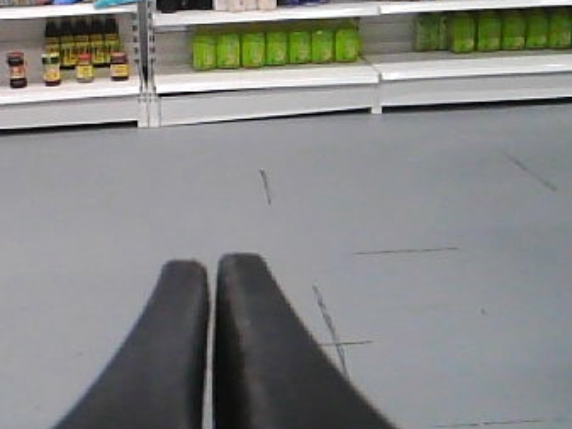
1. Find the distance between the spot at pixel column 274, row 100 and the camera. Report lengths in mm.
3252 millimetres
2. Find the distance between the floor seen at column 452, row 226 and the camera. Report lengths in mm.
2402 millimetres
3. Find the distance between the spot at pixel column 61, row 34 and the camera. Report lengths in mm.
3252 millimetres
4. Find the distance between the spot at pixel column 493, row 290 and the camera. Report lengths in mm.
2069 millimetres
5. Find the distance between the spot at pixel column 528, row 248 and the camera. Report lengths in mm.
2283 millimetres
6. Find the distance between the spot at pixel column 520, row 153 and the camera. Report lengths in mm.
2928 millimetres
